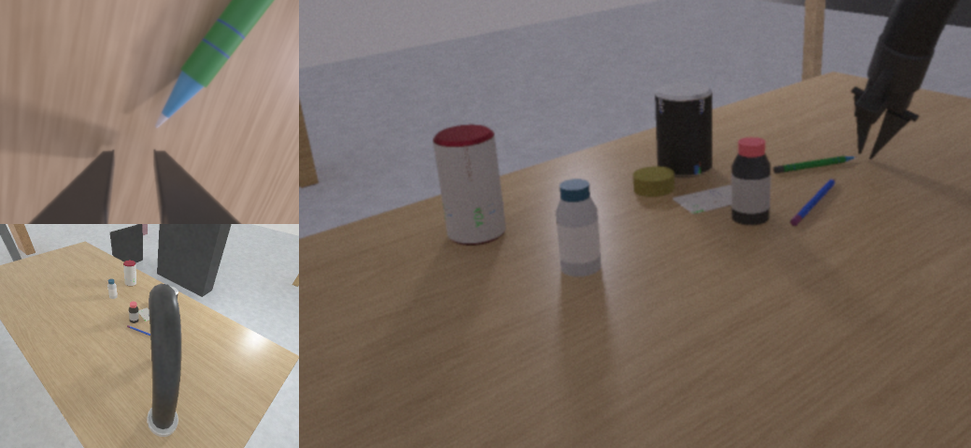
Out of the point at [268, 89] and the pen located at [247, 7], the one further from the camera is the point at [268, 89].
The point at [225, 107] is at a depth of 118 millimeters.
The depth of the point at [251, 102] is 121 millimeters.
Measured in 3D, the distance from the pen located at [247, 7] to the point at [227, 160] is 64 millimeters.
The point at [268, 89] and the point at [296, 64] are 13 millimeters apart.
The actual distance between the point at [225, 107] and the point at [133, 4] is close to 52 millimeters.
